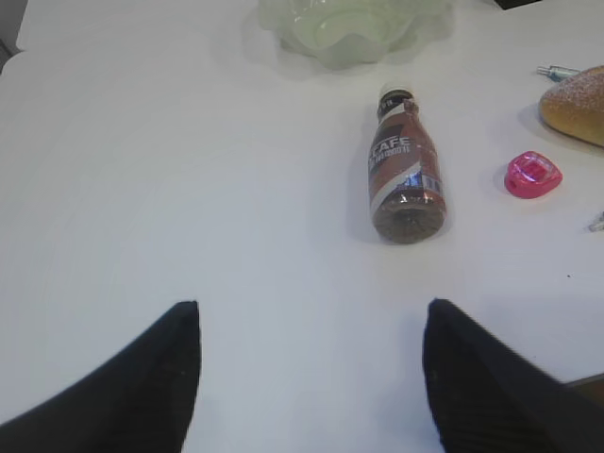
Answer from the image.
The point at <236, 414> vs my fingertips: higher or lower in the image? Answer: lower
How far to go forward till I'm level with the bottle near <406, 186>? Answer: about 231 millimeters
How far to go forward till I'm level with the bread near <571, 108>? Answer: about 301 millimeters
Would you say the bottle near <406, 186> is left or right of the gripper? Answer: right
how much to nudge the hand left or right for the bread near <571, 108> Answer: 223 millimeters right
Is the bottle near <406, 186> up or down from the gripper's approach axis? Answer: down
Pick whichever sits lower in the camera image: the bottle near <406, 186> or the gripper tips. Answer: the gripper tips
